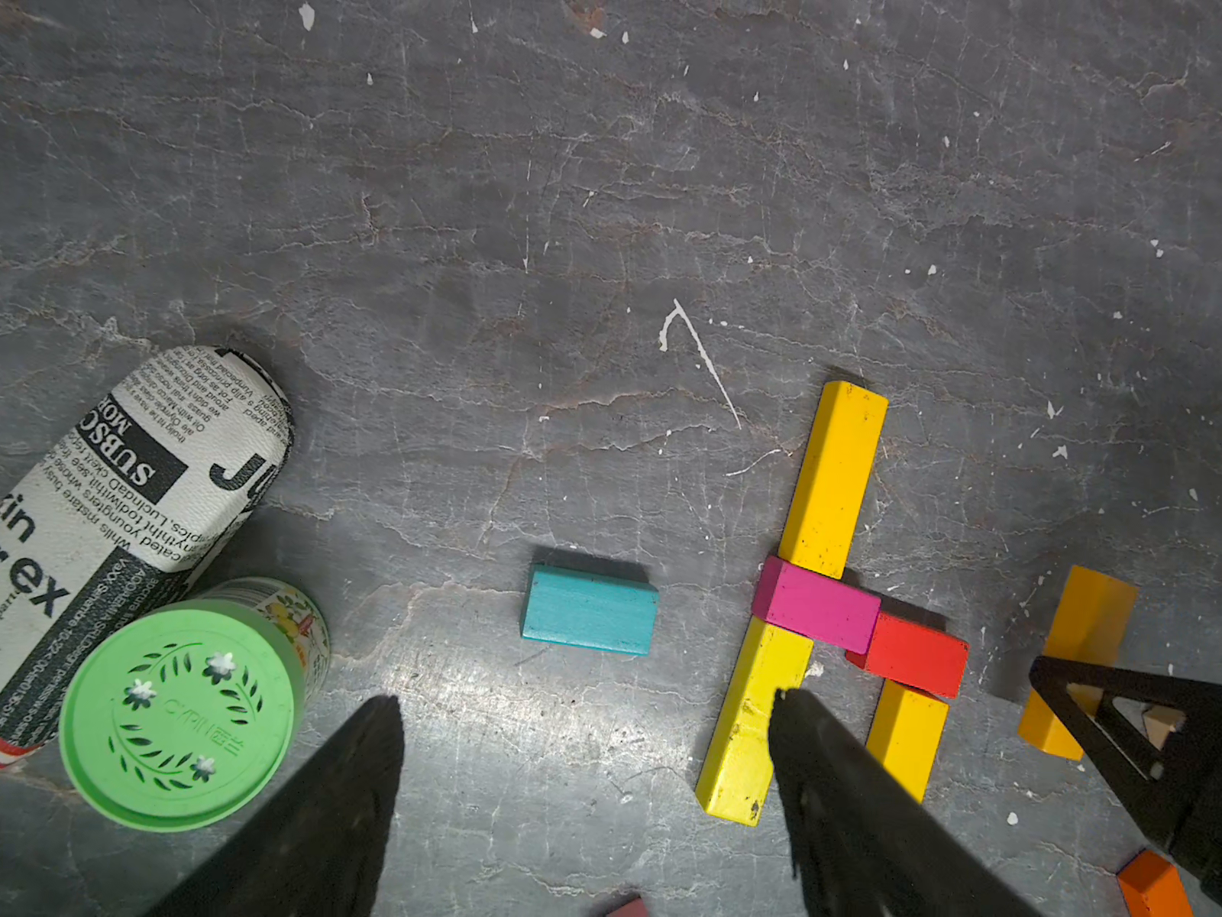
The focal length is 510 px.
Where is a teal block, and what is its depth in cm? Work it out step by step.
Location: (586, 609)
Edges: (528, 600), (654, 621)
Size in the image = sqrt((654 - 528)^2 + (621 - 600)^2) = 128 px
Actual size ≈ 5.9 cm
Distance = focal length * actual size / size in the image = 510 * 5.9 / 128 = 23.5 cm
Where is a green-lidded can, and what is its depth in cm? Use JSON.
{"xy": [195, 689], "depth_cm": 17.0}
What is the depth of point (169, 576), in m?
0.18
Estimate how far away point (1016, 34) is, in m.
0.30
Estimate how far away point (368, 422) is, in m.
0.23
